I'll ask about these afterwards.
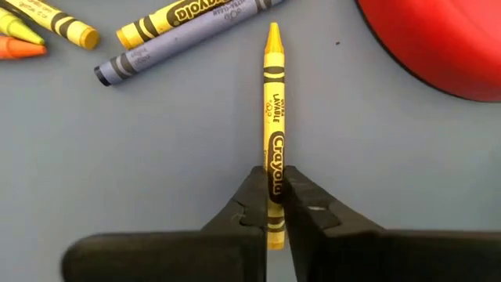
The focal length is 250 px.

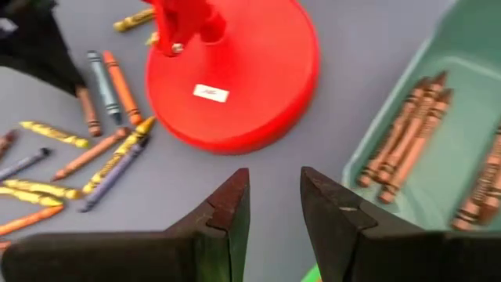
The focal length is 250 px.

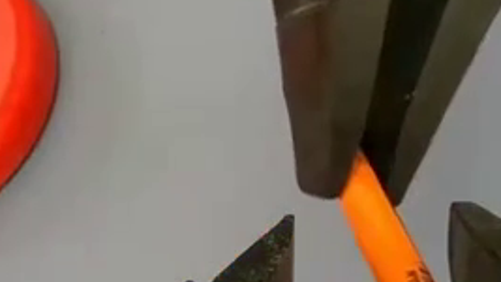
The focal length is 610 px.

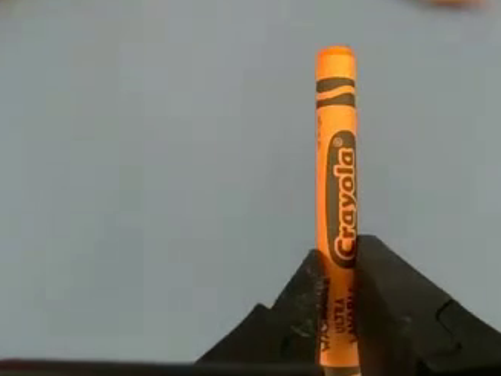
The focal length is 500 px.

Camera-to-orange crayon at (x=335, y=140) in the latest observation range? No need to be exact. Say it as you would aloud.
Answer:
Ten centimetres
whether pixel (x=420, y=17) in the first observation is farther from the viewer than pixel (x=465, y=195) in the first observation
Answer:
No
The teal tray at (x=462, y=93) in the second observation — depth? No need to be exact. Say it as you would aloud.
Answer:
Eighteen centimetres
